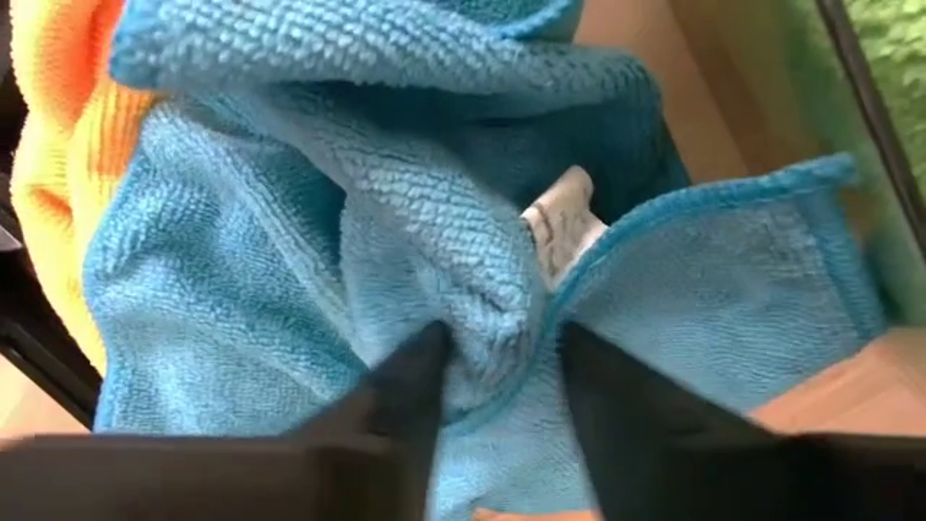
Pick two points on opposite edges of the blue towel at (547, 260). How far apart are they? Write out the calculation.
True size ≈ 18.3 cm
Endpoints: (86, 260), (860, 260)
Apparent size = 860 - 86 = 774 px
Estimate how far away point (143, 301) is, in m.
0.115
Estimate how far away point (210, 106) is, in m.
0.106
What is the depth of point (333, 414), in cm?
6.4
